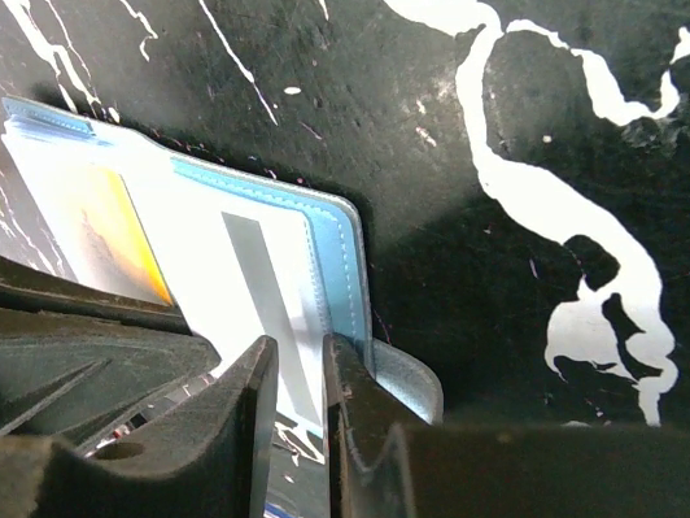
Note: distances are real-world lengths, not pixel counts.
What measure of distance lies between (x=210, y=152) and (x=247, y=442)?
0.076 meters

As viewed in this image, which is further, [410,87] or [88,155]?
[88,155]

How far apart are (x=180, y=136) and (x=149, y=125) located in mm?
14

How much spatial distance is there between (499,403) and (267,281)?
66 mm

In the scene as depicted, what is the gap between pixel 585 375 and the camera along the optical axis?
0.105 meters

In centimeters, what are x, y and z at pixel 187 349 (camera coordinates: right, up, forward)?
(-5.3, -3.0, 18.6)

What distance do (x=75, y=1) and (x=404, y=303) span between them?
0.379 ft

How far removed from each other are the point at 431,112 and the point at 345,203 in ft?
0.103

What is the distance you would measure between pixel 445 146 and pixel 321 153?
0.031 m

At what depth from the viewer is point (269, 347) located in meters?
0.135

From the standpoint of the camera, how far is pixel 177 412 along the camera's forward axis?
90 millimetres

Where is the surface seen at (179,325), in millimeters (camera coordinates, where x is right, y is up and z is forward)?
(-57, -23, 191)

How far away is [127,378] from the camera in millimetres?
184

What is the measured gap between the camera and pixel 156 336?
0.593 ft

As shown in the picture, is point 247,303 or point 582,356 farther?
point 247,303

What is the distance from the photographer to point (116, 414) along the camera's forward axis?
7.43 inches

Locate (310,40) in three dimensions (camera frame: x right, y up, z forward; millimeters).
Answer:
(-6, 40, 103)

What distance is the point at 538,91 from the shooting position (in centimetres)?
8.2

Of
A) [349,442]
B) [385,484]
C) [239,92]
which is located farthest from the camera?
[239,92]

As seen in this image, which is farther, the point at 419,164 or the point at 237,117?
the point at 237,117

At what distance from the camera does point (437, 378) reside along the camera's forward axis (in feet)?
0.445

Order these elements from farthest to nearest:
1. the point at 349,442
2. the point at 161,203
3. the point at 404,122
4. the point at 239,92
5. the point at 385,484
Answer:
the point at 161,203
the point at 239,92
the point at 404,122
the point at 349,442
the point at 385,484

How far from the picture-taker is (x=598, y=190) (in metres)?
0.084
